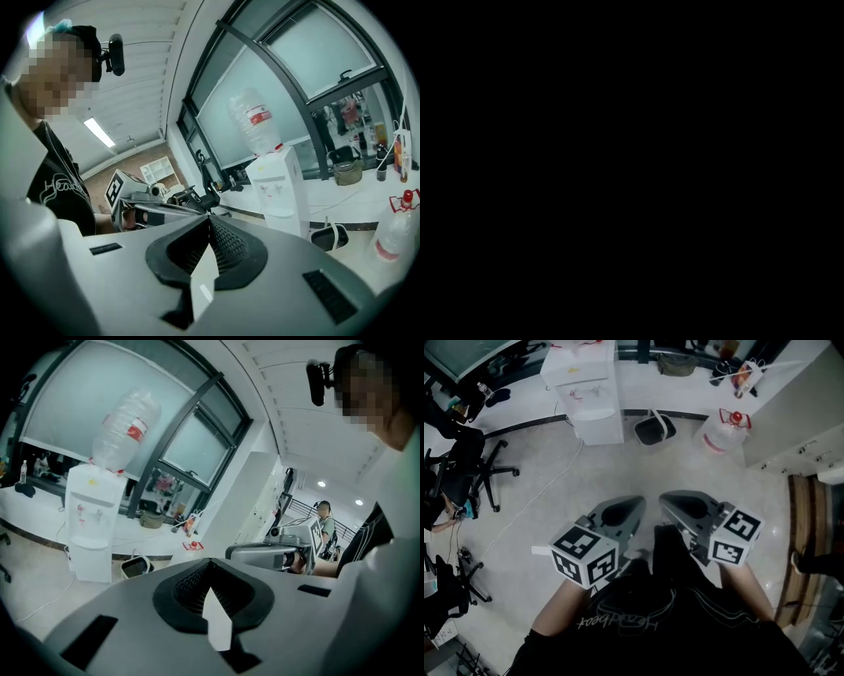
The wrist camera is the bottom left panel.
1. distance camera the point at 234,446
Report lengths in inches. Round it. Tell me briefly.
The estimated depth of the point at 234,446 from the camera is 53 inches.
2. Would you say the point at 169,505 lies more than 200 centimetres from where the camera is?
Nope.
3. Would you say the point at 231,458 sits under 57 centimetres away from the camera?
Nope.
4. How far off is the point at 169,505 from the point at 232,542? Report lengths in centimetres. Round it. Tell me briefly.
The straight-line distance between the point at 232,542 and the point at 169,505 is 100 centimetres.
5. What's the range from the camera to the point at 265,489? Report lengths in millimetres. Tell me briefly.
The point at 265,489 has a depth from the camera of 1030 millimetres.
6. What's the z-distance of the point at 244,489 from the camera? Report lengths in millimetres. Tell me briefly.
The point at 244,489 is at a depth of 1150 millimetres.
